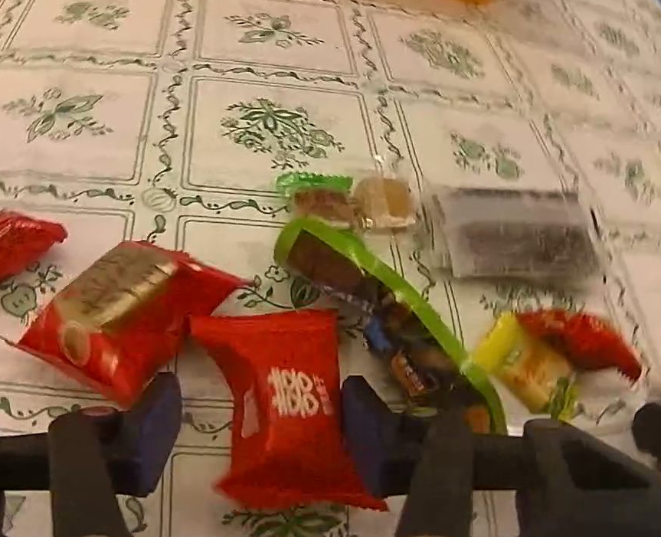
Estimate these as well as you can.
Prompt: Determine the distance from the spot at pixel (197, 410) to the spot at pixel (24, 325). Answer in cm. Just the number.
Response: 6.5

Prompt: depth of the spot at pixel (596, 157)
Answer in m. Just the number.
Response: 0.303

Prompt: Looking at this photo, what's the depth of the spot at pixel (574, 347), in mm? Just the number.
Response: 197

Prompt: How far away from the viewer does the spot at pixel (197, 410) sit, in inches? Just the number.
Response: 6.7

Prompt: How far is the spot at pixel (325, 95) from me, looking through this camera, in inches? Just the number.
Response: 10.8

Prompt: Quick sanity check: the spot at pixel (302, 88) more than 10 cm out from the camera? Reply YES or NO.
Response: YES

